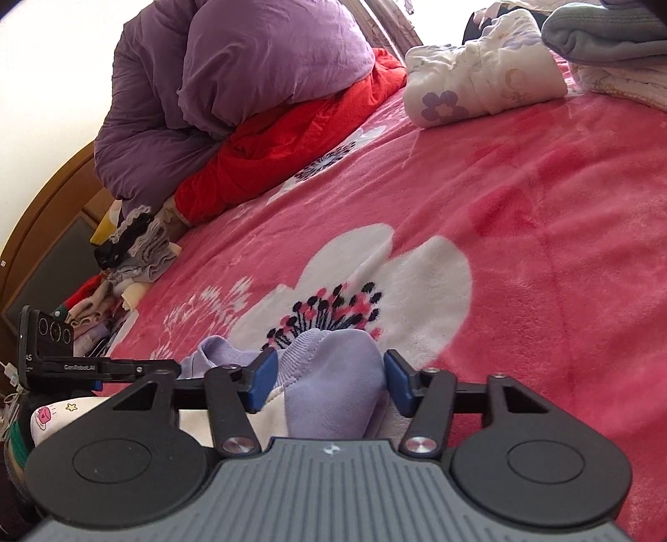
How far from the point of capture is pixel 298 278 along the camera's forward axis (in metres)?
0.282

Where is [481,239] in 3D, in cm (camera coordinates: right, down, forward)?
(9.8, -2.7, 18.2)

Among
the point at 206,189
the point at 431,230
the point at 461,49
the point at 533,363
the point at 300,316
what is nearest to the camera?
the point at 533,363

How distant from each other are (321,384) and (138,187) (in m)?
0.789

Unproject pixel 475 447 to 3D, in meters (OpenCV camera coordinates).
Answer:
(0.031, 0.035, 0.054)

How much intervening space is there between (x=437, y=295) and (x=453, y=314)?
0.060ft

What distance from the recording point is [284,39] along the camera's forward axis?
0.454 meters

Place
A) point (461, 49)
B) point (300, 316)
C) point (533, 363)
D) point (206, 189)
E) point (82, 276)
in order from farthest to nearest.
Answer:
point (82, 276) → point (206, 189) → point (461, 49) → point (300, 316) → point (533, 363)

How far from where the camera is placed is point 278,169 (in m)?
0.553

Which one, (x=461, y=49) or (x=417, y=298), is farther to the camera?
(x=461, y=49)

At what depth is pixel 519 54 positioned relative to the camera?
8.63 inches

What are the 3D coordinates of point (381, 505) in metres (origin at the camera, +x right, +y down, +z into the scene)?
(0.009, 0.038, 0.043)

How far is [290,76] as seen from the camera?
49.3 cm

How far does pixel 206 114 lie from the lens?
22.41 inches

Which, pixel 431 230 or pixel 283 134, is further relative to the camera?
pixel 283 134

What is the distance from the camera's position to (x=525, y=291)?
141 mm

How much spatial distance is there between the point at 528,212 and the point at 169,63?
32.20 inches

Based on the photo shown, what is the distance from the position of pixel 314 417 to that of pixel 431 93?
35.8cm

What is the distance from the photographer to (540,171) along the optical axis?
17.9 centimetres

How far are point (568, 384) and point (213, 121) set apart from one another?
73.3 centimetres

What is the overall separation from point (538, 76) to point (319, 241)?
304 mm

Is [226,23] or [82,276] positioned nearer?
[226,23]

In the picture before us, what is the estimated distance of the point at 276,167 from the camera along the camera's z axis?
0.551m
